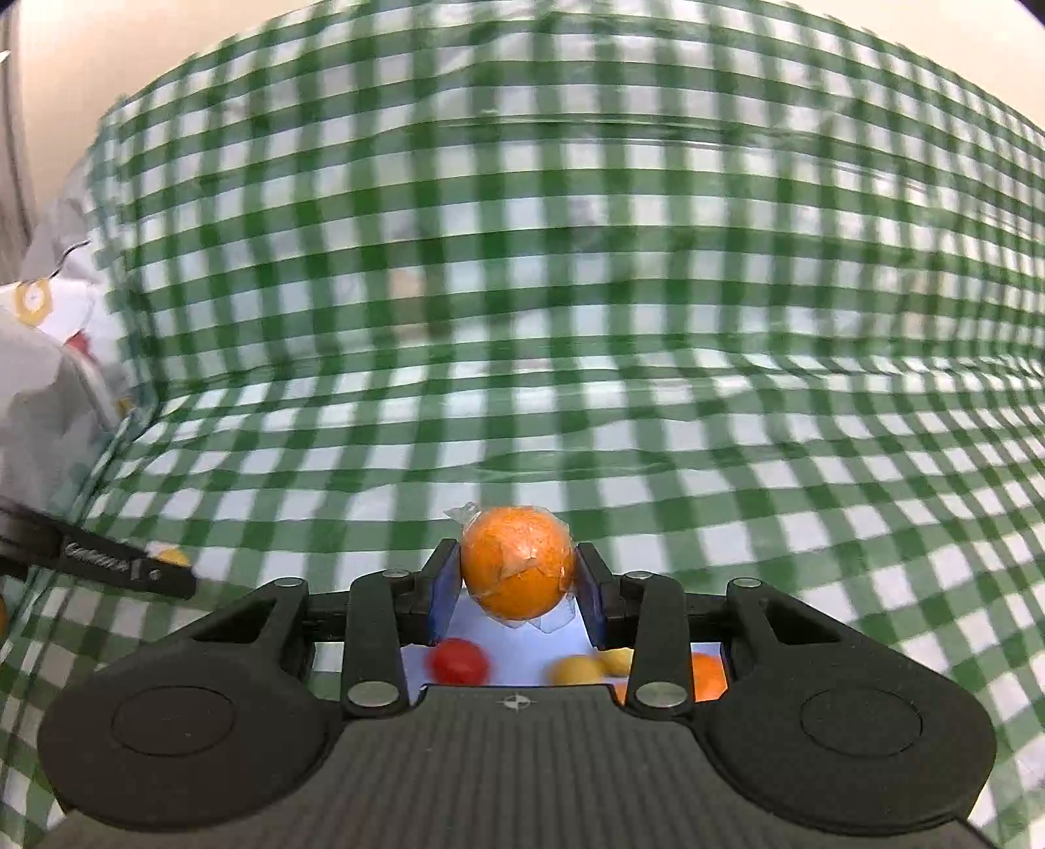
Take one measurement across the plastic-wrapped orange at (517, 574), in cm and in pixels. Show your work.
Real size ≈ 3.2 cm
Endpoints: (517, 507), (517, 620)
Apparent size = 620 − 507 = 113 px
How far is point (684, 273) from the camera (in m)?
0.48
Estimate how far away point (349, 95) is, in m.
0.39
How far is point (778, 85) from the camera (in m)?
0.39
